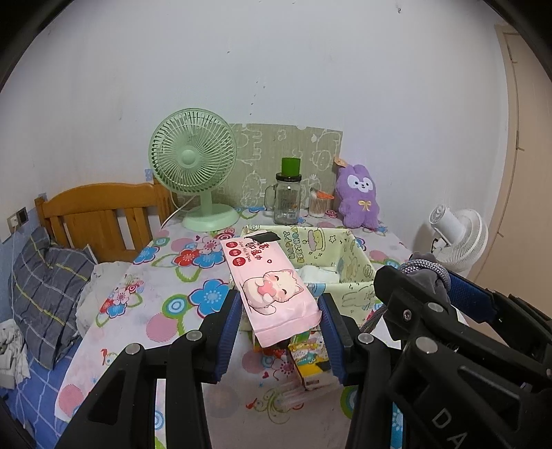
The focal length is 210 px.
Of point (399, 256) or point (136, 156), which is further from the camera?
point (136, 156)

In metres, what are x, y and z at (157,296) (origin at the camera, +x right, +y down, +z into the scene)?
(-0.221, 0.101, 0.334)

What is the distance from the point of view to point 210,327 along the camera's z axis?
0.084m

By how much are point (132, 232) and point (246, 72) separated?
28.38 inches

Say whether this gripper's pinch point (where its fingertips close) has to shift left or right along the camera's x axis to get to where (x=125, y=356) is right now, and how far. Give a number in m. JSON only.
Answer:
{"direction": "left", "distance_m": 0.056}

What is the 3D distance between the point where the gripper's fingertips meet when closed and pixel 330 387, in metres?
0.148

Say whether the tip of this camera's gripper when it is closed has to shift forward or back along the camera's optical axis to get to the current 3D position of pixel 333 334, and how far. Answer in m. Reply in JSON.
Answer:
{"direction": "back", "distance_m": 0.048}

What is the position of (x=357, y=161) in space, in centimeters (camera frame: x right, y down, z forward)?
(27.7, -27.9, 67.2)

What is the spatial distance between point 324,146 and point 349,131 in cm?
10.5

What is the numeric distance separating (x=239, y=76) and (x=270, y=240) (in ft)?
2.075

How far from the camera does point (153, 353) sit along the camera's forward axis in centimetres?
6.6

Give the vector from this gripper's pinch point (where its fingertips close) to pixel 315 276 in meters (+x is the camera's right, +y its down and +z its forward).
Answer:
(0.063, 0.025, 0.226)

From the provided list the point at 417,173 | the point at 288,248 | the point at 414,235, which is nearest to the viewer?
the point at 288,248

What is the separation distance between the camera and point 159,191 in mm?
627

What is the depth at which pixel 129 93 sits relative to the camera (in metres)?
0.470

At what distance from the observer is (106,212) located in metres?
0.652

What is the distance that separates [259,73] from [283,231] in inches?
20.84

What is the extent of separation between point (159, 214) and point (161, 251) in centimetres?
27.9

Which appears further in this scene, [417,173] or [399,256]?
[417,173]

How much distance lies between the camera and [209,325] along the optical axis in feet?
0.282

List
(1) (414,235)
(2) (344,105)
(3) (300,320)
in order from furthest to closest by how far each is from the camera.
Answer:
(1) (414,235) → (2) (344,105) → (3) (300,320)

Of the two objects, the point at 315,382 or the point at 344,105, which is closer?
the point at 315,382

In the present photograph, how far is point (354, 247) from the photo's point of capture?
338 mm

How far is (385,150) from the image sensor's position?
0.651m

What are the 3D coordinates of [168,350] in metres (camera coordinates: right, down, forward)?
(-0.045, 0.044, 0.070)

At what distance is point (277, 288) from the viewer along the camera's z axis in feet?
0.402

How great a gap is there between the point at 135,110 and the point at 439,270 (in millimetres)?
861
